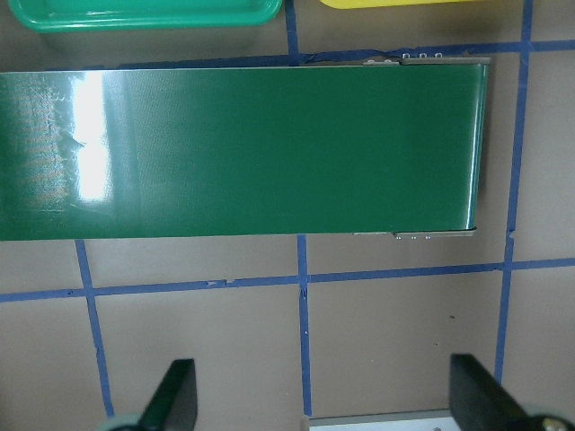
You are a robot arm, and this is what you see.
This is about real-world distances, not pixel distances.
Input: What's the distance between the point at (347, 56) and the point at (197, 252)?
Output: 10.4 inches
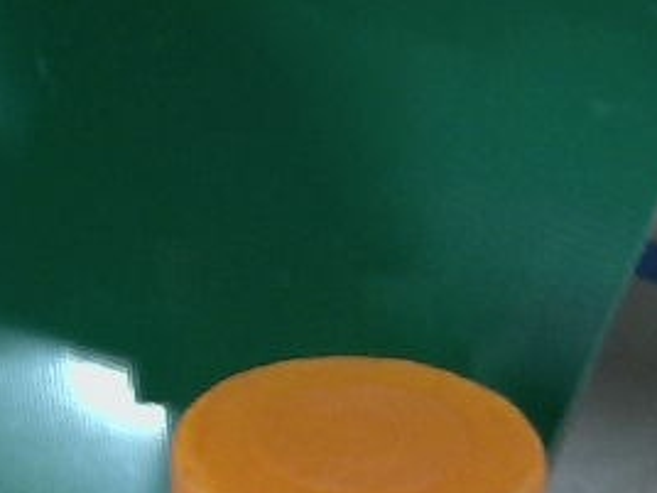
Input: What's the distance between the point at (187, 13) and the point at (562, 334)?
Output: 3.6 inches
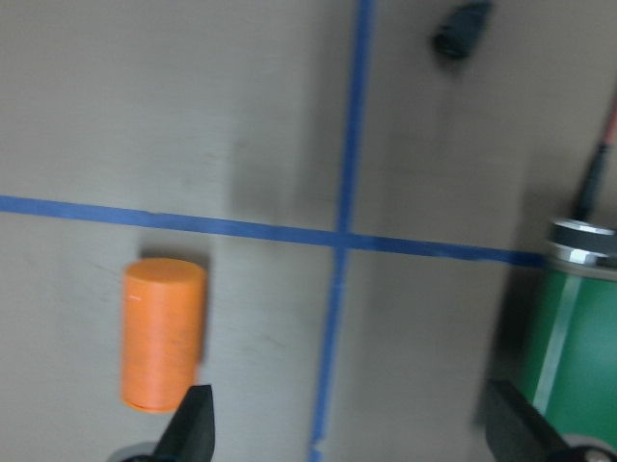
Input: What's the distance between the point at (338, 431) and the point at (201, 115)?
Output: 9.4 inches
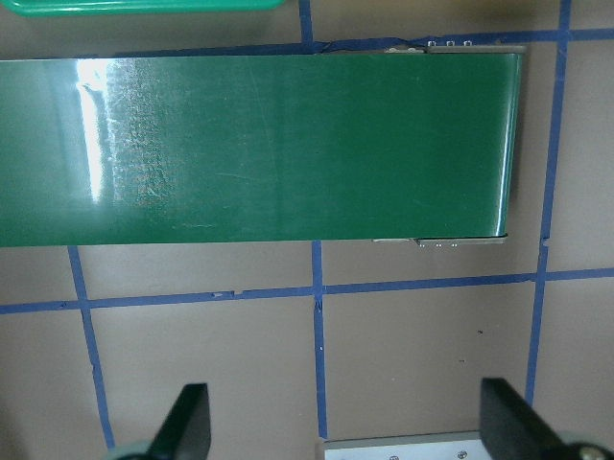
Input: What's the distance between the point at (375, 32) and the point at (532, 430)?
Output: 14.7 inches
